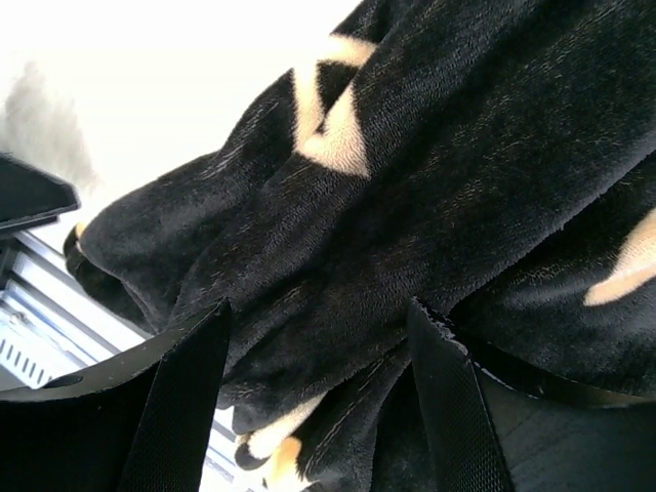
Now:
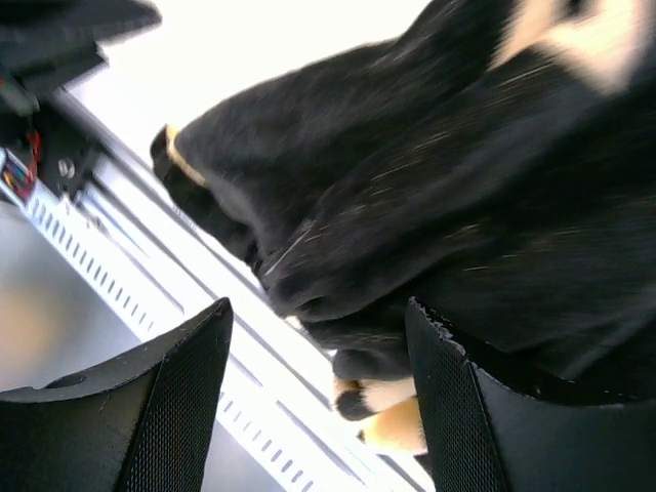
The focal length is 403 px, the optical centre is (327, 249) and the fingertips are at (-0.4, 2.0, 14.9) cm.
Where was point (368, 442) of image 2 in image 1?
[269, 487]
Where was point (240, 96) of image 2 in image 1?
[112, 207]
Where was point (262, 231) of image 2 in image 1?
[153, 312]
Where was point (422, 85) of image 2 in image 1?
[243, 185]
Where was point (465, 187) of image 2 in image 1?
[278, 260]
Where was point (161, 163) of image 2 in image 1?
[73, 257]
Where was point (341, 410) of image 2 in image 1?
[241, 463]
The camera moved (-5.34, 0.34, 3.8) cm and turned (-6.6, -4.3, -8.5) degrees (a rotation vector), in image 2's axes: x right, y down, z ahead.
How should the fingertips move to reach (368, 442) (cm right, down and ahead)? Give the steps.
Same point in image 1: (269, 487)
Lens distortion: small
Corrected for the turn = (269, 487) rotated by (6.6, 4.3, 8.5) degrees = (273, 418)
Parallax in x = 273 − 368 = -95 px
Pixels from centre = 273 − 327 = -54 px
Depth = (focal length × move right − pixels from centre × move ahead) ÷ parallax = (403 × (-5.34) − (-54) × 3.8) ÷ (-95) = (-2152.02 − (-205.2)) ÷ (-95) = -1946.82 ÷ (-95) = 20.5 cm
Right of the camera = (x − centre x) × depth ÷ focal length = (368 − 327) × 20.5 ÷ 403 = 2.1 cm
Down from the camera = (y − centre y) × depth ÷ focal length = (442 − 249) × 20.5 ÷ 403 = 9.8 cm
Offset = (right, down, depth) − fingertips = (2.1, 9.8, 20.5) − (-0.4, 2.0, 14.9) = (2.5, 7.8, 5.6) cm
Would the fingertips close on that exact spot? no
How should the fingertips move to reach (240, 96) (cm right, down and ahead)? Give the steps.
Same point in image 1: (112, 207)
Lens distortion: small
Corrected for the turn = (112, 207) rotated by (6.6, 4.3, 8.5) degrees = (157, 133)
Parallax in x = 157 − 240 = -83 px
Pixels from centre = 157 − 327 = -170 px
Depth = (focal length × move right − pixels from centre × move ahead) ÷ parallax = (403 × (-5.34) − (-170) × 3.8) ÷ (-83) = (-2152.02 − (-646)) ÷ (-83) = -1506.02 ÷ (-83) = 18.1 cm
Right of the camera = (x − centre x) × depth ÷ focal length = (240 − 327) × 18.1 ÷ 403 = -3.9 cm
Down from the camera = (y − centre y) × depth ÷ focal length = (96 − 249) × 18.1 ÷ 403 = -6.9 cm
Offset = (right, down, depth) − fingertips = (-3.9, -6.9, 18.1) − (-0.4, 2.0, 14.9) = (-3.5, -8.9, 3.2) cm
Would the fingertips close on that exact spot? no
